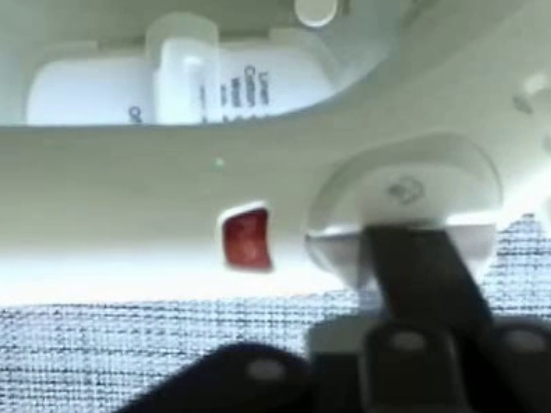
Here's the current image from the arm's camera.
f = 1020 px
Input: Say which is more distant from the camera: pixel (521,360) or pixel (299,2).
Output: Pixel (299,2)
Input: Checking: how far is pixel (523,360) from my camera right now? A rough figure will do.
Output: About 0.13 m
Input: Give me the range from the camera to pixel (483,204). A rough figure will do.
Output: About 0.17 m
